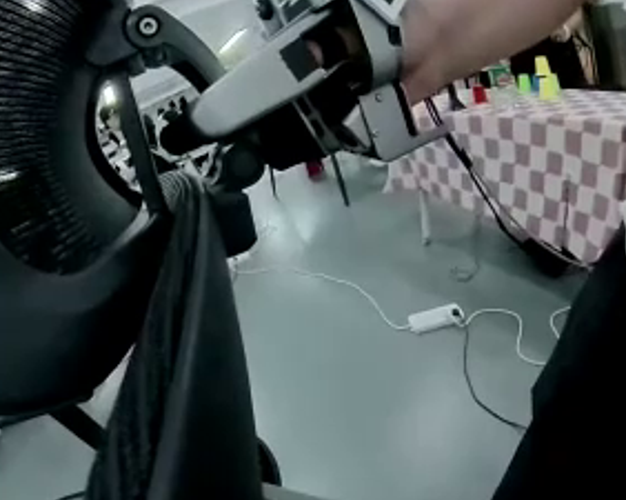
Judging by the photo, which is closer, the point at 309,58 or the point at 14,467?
the point at 309,58

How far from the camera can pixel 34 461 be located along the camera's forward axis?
3.512ft

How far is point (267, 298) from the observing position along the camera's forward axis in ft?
6.598

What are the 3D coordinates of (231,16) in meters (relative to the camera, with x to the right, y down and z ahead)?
(-0.868, -3.356, 4.405)

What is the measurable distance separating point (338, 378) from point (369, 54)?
1313 mm

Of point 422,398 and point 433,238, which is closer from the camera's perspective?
point 422,398

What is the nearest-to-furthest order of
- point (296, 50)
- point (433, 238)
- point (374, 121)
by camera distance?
point (296, 50) → point (374, 121) → point (433, 238)

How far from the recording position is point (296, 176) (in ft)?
13.352

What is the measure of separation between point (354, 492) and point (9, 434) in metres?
1.992

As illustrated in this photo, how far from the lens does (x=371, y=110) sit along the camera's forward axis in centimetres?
24.5

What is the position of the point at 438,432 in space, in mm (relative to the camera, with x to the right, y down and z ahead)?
(448, 564, 1065)

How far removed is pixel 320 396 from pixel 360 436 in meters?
0.244

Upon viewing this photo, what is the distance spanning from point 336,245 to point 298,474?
1.558 meters

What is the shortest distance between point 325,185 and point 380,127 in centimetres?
327.0

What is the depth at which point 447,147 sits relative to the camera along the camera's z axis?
1621mm

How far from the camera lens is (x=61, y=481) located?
0.979 m

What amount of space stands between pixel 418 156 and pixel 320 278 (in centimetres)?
83.7

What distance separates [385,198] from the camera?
2794 mm

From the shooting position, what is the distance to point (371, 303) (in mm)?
1740

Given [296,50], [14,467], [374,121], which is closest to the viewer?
[296,50]

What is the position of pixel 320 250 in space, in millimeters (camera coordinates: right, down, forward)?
(52, 0, 2361)

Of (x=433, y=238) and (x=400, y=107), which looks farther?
(x=433, y=238)

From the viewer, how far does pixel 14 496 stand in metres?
0.872
